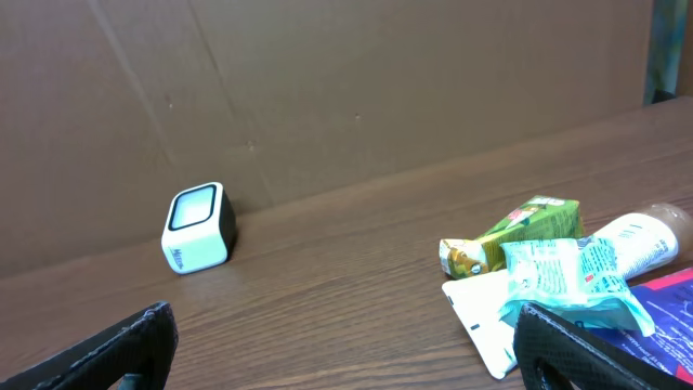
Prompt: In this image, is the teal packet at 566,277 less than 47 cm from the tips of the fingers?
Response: yes

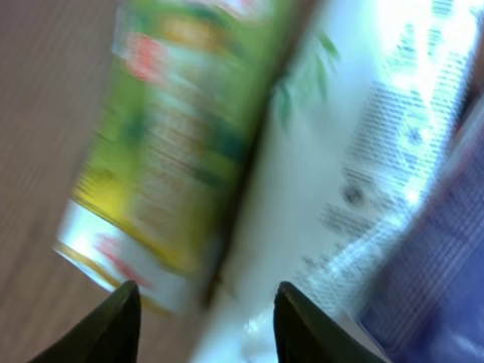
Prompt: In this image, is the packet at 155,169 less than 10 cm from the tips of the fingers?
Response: yes

